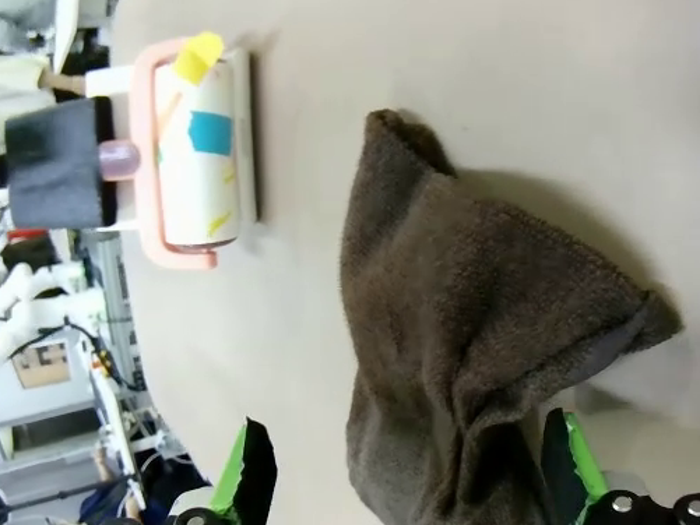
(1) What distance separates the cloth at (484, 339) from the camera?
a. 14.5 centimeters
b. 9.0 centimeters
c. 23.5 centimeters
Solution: a
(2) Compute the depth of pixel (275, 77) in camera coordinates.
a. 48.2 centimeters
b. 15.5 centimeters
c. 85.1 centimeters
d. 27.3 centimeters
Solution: d
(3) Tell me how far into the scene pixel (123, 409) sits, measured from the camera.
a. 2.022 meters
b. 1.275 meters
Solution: a
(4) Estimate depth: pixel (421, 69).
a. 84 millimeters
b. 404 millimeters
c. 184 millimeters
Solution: c
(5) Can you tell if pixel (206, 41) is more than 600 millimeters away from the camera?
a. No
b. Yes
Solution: a
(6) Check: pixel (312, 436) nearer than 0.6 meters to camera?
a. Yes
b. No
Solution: a
